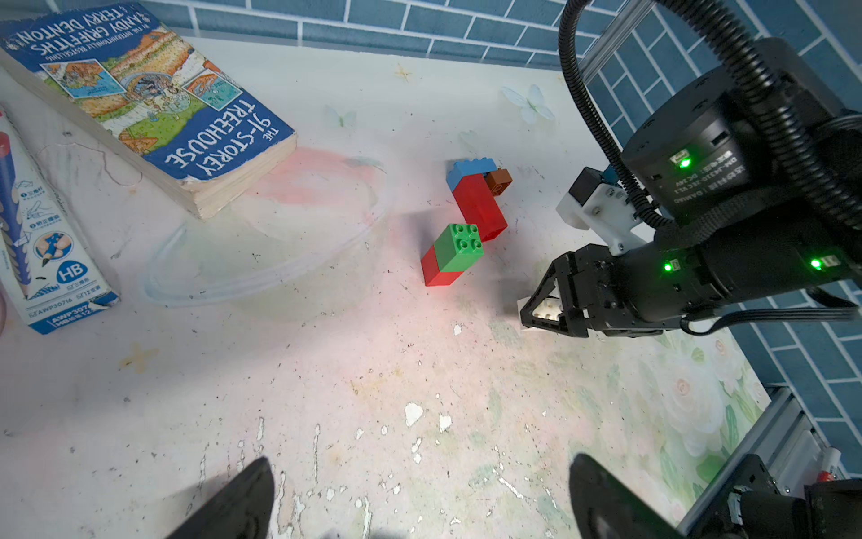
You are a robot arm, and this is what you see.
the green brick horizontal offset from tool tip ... 36 mm right
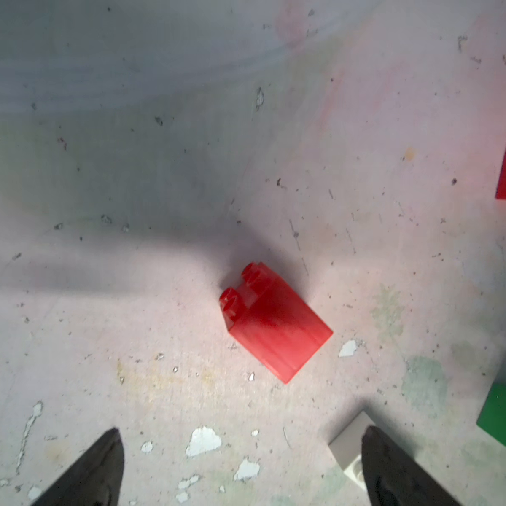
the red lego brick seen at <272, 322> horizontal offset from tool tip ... 13 mm right
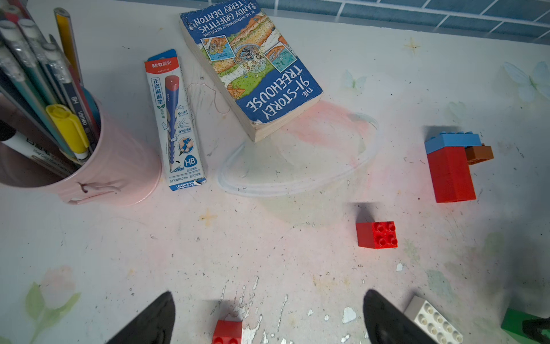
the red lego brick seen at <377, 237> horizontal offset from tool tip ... 140 mm right
